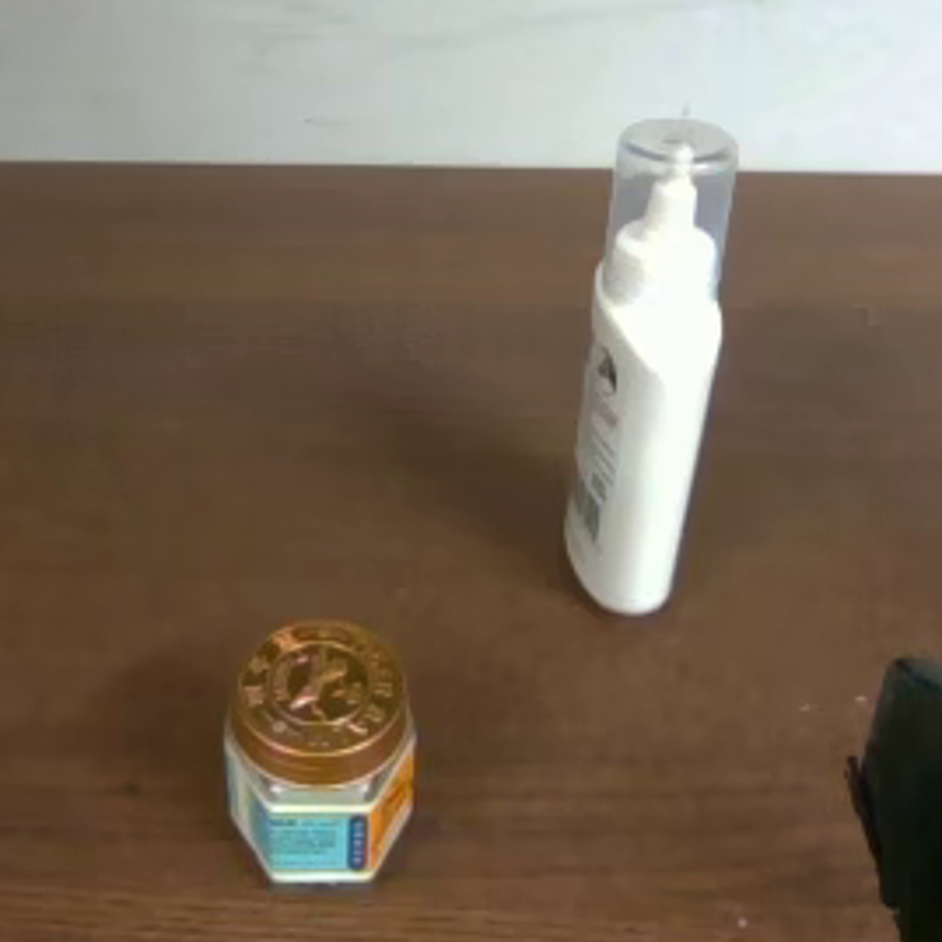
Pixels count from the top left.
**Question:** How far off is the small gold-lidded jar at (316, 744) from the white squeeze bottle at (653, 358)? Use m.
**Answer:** 0.129 m.

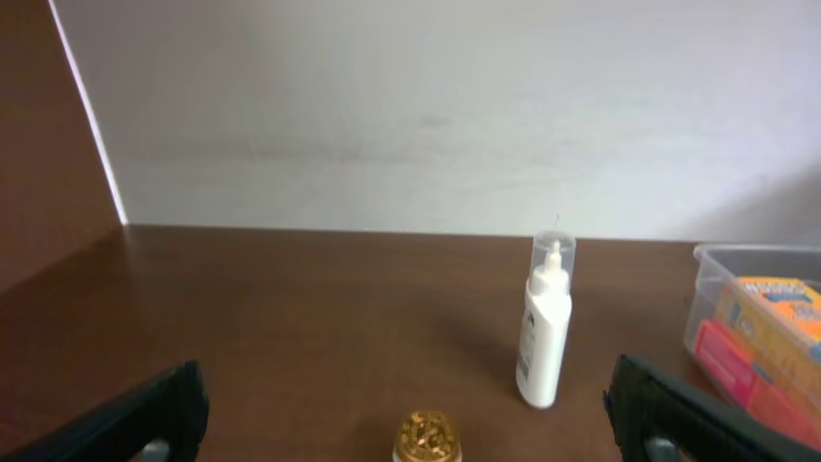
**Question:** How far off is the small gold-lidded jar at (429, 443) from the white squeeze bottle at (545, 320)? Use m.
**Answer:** 0.121 m.

